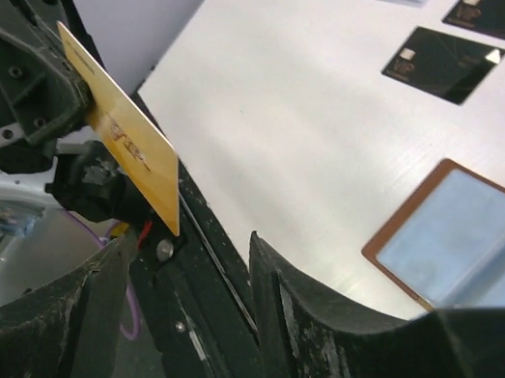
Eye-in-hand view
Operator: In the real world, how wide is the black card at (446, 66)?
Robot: 5.6 centimetres.
